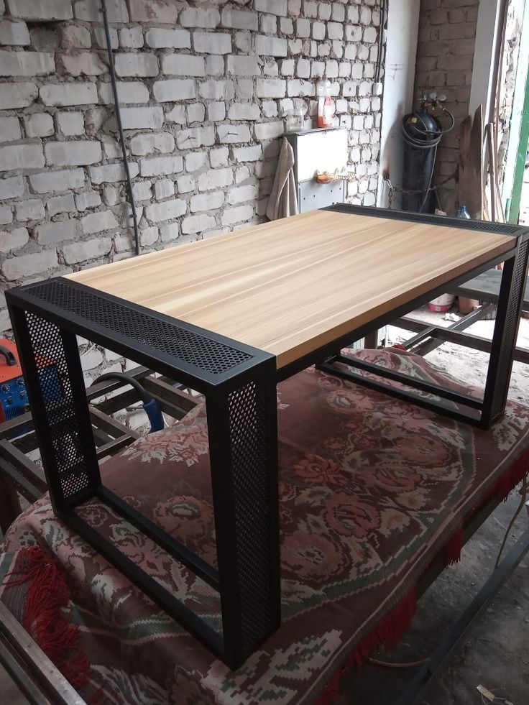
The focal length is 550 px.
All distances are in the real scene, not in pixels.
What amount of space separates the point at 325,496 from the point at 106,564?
1.78ft

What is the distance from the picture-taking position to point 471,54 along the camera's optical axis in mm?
4582

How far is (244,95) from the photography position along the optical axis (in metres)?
3.37

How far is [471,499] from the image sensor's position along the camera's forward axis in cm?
137

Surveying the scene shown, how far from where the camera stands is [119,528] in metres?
1.30

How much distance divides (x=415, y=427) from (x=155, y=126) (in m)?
2.20

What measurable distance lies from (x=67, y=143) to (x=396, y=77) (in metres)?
3.12

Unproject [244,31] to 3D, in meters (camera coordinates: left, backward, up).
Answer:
(0.12, -3.26, 1.90)

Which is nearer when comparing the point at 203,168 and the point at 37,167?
the point at 37,167

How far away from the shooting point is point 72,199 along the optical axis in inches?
107

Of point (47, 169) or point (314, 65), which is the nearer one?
point (47, 169)

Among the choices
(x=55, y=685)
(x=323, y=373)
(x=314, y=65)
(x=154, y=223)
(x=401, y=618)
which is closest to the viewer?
(x=55, y=685)

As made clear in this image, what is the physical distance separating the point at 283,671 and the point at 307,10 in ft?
12.7

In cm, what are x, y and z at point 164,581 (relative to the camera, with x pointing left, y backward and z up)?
(21, -116, -48)

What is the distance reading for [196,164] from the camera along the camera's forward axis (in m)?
3.22

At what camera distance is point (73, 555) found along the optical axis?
4.09ft

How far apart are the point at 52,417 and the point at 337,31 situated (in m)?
3.71

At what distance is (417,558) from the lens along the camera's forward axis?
1215 millimetres

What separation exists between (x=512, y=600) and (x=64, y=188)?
2.62 m

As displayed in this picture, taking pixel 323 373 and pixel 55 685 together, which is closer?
pixel 55 685

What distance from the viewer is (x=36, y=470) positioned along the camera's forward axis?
1604 millimetres

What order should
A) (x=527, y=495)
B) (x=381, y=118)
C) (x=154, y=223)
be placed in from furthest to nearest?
(x=381, y=118) → (x=154, y=223) → (x=527, y=495)

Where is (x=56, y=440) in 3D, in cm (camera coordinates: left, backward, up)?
(49, -129, -20)
